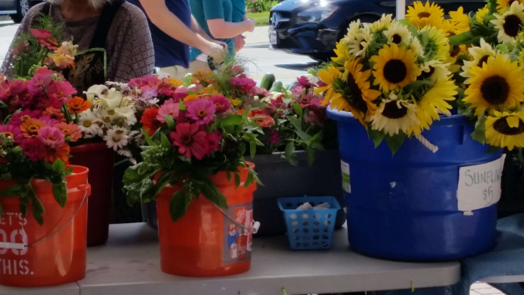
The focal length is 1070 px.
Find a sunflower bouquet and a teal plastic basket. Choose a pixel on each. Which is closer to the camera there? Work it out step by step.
Sunflower bouquet: at (391, 79), depth ≈ 314.4 cm
Teal plastic basket: at (309, 222), depth ≈ 347.3 cm
Depths: 314.4 < 347.3
Answer: sunflower bouquet
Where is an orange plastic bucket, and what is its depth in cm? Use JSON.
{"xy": [208, 231], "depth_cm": 318.3}
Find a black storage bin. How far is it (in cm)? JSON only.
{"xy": [286, 187], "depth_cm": 363.4}
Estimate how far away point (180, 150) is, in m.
3.065
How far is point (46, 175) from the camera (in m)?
3.100
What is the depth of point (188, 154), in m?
3.071
